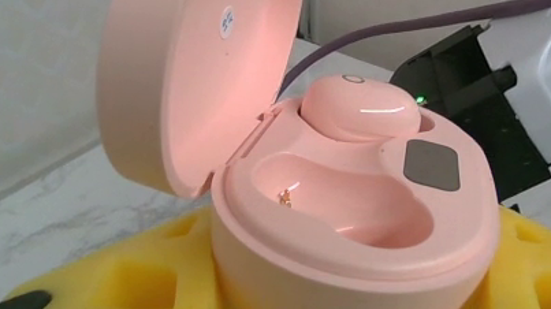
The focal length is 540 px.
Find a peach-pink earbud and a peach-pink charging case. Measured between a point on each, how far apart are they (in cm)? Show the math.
Peach-pink earbud: at (354, 110), depth: about 8.9 cm
Peach-pink charging case: at (354, 264), depth: about 5.7 cm
Difference across the image: about 1.5 cm
Depth difference = 8.9 - 5.7 = 3.2 cm
Straight-line distance = sqrt(difference across the image^2 + depth difference^2) = sqrt(1.5^2 + 3.2^2) = 3.5 cm
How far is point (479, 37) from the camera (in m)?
0.261
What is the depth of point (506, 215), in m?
0.081
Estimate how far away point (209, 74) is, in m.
0.087
